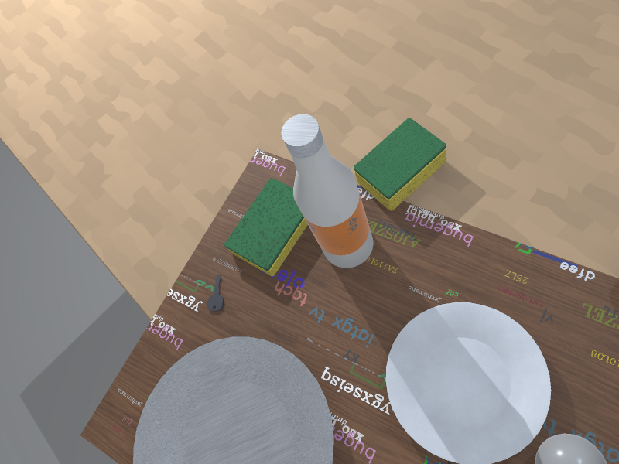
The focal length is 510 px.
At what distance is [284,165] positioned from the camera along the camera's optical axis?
2.200 feet

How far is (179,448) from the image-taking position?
547 millimetres

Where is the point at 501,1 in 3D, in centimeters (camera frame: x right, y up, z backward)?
(26.0, 31.4, -70.0)

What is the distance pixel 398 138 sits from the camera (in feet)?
1.98

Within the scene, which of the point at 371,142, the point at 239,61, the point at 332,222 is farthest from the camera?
the point at 239,61

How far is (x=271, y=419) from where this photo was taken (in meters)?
0.54

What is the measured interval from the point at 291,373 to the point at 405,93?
0.38 m

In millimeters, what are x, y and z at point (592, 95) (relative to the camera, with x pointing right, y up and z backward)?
(336, 162, -611)

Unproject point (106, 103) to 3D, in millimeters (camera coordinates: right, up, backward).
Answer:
(-313, 199, -795)

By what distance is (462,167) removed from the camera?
612 mm

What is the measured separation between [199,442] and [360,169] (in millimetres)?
348

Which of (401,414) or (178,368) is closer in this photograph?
(401,414)

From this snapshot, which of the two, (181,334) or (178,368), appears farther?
(181,334)

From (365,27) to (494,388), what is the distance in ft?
1.68

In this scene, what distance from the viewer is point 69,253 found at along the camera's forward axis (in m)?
1.79

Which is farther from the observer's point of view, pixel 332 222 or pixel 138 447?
pixel 138 447

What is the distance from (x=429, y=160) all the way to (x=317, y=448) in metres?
0.33

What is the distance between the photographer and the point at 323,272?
1.959 feet

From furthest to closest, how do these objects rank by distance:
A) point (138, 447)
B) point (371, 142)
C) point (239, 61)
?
point (239, 61), point (371, 142), point (138, 447)

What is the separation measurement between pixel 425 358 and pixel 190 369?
25.4 centimetres

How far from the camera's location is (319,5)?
775 mm

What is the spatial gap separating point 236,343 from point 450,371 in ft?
0.75

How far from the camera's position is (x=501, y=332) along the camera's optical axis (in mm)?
514
